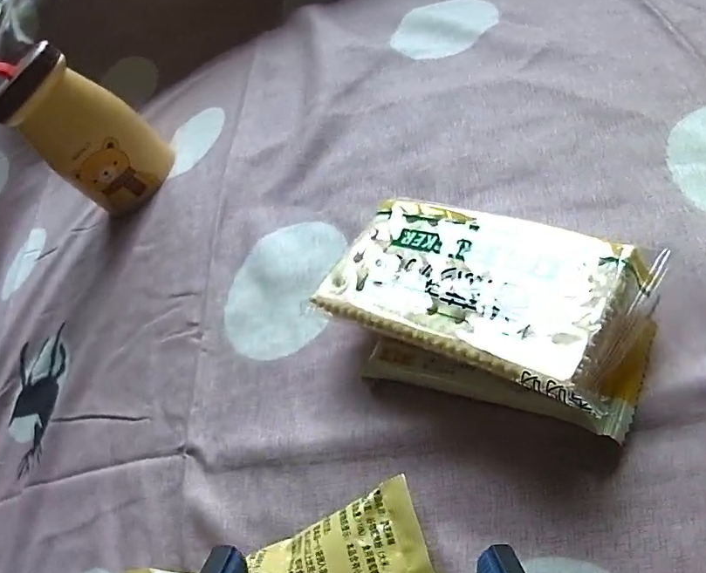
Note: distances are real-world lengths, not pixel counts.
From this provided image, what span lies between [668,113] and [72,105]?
1.080 feet

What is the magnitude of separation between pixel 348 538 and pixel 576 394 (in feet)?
0.261

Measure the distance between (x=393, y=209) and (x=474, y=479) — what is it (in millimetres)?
100

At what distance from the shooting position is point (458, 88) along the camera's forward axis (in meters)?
0.254

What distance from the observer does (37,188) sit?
48.2 centimetres

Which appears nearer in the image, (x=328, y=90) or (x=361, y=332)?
(x=361, y=332)

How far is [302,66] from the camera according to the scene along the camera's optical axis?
0.339 metres

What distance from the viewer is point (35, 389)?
0.307m

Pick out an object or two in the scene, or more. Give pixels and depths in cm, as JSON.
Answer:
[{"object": "yellow bear-print bottle", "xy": [80, 140], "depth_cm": 31.6}]

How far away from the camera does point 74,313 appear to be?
32.6 centimetres

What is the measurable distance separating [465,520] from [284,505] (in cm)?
6.8

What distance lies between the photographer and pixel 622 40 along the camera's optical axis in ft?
0.730

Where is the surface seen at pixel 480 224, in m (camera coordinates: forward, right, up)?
(0.172, 0.041, 0.021)

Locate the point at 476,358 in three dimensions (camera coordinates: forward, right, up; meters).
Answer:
(0.141, 0.033, -0.019)

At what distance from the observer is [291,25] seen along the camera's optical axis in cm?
39.2

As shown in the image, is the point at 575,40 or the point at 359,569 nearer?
the point at 359,569

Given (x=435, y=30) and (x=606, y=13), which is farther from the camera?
(x=435, y=30)

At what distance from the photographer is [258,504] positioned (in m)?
0.185
